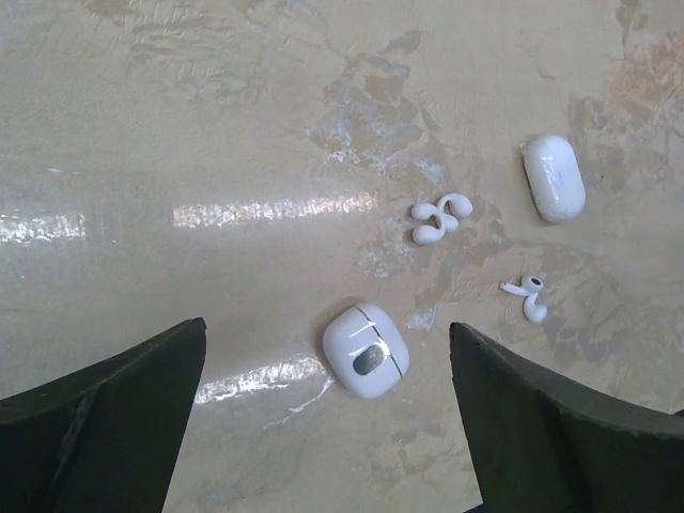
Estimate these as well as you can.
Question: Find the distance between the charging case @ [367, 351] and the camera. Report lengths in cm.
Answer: 23.8

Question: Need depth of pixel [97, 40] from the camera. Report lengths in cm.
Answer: 21.0

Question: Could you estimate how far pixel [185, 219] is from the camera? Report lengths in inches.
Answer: 8.8

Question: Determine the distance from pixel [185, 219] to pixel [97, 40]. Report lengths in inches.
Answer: 3.9

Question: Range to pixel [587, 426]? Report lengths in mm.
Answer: 64

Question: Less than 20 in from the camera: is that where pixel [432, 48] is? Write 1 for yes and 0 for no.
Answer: 1

